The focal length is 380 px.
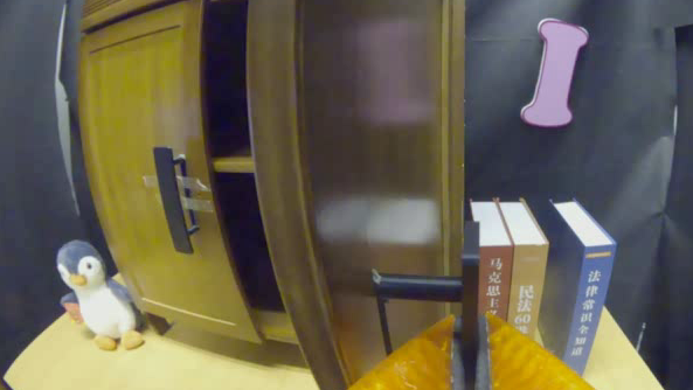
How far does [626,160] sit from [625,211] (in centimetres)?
17.3

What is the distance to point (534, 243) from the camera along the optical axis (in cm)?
37.1

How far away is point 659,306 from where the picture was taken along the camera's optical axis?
74.6 cm

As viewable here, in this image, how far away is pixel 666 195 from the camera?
76.1 centimetres

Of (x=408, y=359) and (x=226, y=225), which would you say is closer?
(x=408, y=359)

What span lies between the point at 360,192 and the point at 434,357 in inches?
3.02

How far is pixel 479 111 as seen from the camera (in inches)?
33.56

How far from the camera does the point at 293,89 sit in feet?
0.327

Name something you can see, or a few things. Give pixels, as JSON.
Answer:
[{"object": "toy penguin", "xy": [94, 296]}]

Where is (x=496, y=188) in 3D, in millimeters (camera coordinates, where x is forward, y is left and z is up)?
(909, -386, 17)

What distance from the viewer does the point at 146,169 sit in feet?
1.519

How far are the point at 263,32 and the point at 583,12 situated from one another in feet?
3.278

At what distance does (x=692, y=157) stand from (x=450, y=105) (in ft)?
2.634

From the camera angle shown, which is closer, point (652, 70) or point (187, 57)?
point (187, 57)

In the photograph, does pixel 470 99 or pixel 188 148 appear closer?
pixel 188 148

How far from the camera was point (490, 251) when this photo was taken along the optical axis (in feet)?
1.268

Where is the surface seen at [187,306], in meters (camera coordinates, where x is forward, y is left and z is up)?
(0.546, 0.271, -0.200)

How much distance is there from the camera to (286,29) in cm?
9.3
